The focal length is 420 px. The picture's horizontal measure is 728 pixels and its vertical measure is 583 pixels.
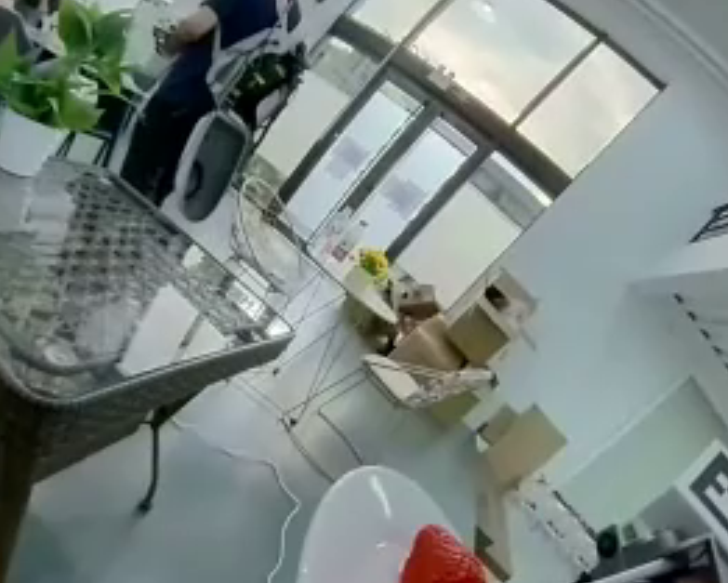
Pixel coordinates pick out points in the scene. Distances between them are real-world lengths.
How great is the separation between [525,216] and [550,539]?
3721 millimetres

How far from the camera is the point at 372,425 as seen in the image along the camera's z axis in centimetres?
256.9

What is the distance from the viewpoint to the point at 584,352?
438.0 cm

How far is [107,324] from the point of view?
0.462m

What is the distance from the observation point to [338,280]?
1.843 meters

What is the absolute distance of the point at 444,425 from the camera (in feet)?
12.823

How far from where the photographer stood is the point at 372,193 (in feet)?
17.943

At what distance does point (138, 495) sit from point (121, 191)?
2.547 ft

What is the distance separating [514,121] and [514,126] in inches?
2.51

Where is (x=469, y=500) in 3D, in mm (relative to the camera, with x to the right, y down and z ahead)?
(836, 1513, 2857)

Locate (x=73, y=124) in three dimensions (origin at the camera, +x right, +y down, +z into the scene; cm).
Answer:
(-46.5, -31.5, 65.2)

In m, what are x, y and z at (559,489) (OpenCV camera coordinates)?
(2.351, 2.144, 4.340)

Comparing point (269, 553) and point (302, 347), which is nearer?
point (269, 553)

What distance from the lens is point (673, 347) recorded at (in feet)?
13.700

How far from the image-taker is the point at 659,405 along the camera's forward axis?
13.701ft

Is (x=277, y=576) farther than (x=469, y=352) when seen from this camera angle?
No

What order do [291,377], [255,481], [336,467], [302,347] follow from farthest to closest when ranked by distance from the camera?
[302,347] → [291,377] → [336,467] → [255,481]

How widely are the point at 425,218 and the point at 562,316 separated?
1.932 metres

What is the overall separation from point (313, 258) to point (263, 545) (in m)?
1.173

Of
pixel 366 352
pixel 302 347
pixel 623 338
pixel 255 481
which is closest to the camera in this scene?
pixel 255 481

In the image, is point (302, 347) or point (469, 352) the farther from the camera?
point (469, 352)

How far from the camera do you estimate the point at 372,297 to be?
1.906 meters

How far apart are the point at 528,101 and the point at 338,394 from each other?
4297 mm
